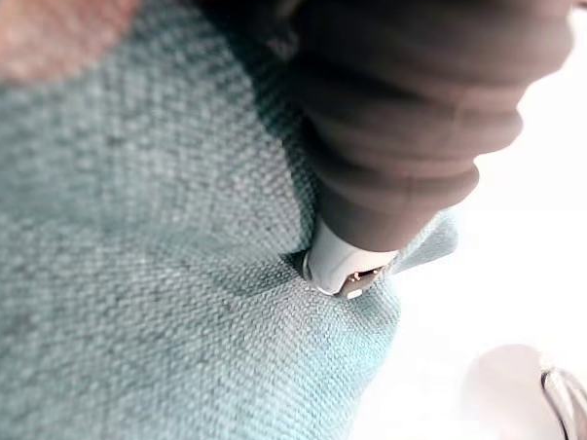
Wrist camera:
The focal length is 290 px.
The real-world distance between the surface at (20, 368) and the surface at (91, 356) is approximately 1.3 cm.
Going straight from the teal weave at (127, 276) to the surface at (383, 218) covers 6.4 cm.
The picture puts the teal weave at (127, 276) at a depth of 7.4 cm.
